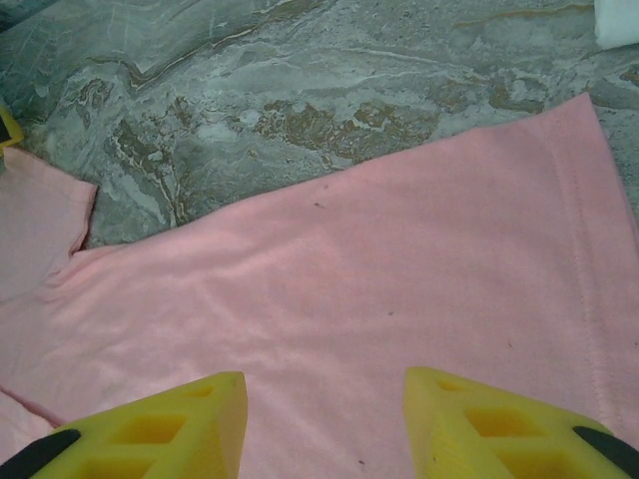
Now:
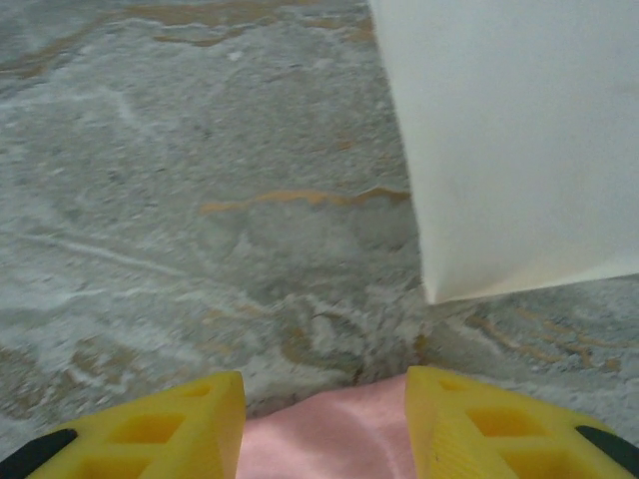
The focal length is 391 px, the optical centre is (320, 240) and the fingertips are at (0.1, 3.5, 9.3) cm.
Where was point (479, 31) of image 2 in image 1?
out of view
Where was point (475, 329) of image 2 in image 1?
[627, 81]
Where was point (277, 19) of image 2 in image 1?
out of view
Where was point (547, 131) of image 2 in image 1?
out of view
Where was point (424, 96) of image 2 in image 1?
out of view
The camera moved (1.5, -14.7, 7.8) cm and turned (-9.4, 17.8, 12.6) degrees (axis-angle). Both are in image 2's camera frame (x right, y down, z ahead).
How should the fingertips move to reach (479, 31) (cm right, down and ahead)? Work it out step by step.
Same point in image 1: out of view, so can't triangulate
Estimated depth ≈ 8.9 cm
Right of the camera = (x - centre x) × depth / focal length = (479 - 320) × 8.9 / 391 = 3.6 cm
Down from the camera = (y - centre y) × depth / focal length = (31 - 240) × 8.9 / 391 = -4.8 cm
From the fingertips = (right, down, depth) - fingertips = (3.6, -4.8, 8.9) - (0.1, 3.5, 9.3) = (3.5, -8.3, -0.4) cm
Between the fingers? no
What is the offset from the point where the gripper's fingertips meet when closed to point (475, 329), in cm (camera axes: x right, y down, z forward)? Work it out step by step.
Same point in image 1: (627, 81)
Lens distortion: small
With the camera's turn undone = (627, 81) rotated by (9.4, -17.8, -12.6) degrees = (440, -14)
Disparity in y = -14 - 329 = -343 px
Pixels from centre = -14 - 240 = -254 px
Depth = (focal length × move down - pixels from centre × move ahead) / disparity = (391 × (-14.7) - (-254) × 7.8) / (-343) = (-5747.7 - (-1981.2)) / (-343) = -3766.5 / (-343) = 11.0 cm
Right of the camera = (x - centre x) × depth / focal length = (475 - 320) × 11.0 / 391 = 4.4 cm
Down from the camera = (y - centre y) × depth / focal length = (329 - 240) × 11.0 / 391 = 2.5 cm
From the fingertips = (right, down, depth) - fingertips = (4.4, 2.5, 11.0) - (0.1, 3.5, 9.3) = (4.3, -1.0, 1.7) cm
Between the fingers? no
